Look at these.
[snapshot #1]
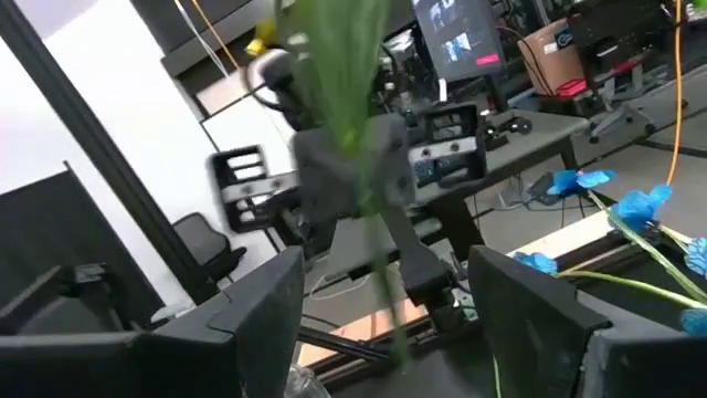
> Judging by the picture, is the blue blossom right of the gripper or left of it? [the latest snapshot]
right
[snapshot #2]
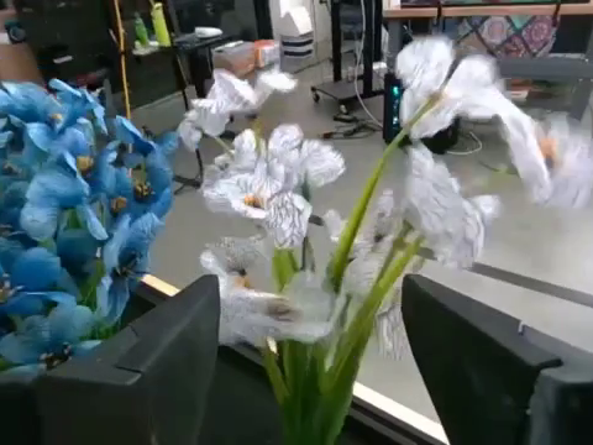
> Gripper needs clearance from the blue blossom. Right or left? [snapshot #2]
right
